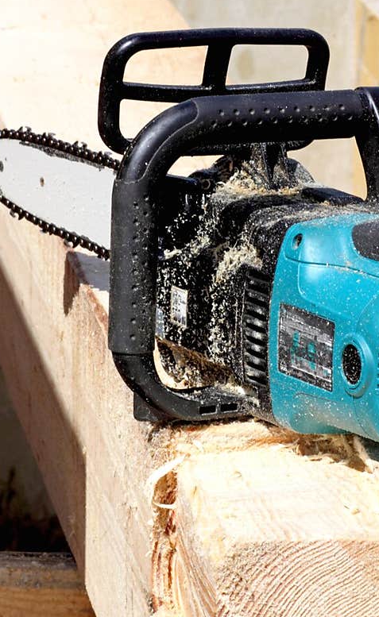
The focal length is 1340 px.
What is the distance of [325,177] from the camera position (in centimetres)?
453

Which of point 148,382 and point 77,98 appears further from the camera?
point 77,98

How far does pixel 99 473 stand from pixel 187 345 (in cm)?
30

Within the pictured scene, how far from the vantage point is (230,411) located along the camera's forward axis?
1.66 metres

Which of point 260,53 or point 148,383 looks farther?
point 260,53

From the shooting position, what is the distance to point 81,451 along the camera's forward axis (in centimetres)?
203

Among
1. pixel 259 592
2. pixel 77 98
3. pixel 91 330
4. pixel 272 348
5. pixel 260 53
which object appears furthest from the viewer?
pixel 260 53

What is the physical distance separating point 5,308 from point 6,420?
2.00 metres

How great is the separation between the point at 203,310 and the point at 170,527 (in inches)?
11.2

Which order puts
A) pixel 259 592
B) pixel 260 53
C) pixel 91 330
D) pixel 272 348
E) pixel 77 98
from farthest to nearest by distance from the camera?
1. pixel 260 53
2. pixel 77 98
3. pixel 91 330
4. pixel 272 348
5. pixel 259 592

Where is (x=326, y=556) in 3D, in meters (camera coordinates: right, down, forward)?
(0.14, 0.24, 1.32)

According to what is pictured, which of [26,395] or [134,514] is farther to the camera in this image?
[26,395]

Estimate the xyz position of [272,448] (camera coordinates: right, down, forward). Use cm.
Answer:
(10, 17, 160)

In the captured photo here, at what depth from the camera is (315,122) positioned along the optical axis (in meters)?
1.63

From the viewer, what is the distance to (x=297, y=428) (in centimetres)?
157

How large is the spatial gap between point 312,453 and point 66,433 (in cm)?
65

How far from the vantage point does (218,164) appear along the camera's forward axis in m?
1.73

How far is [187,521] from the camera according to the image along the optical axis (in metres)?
1.45

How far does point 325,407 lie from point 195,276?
27 centimetres

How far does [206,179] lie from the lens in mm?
1721

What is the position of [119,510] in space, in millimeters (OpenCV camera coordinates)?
(-93, 269, 1787)

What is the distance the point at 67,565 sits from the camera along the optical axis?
2.13 metres

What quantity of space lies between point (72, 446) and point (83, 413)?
113 mm
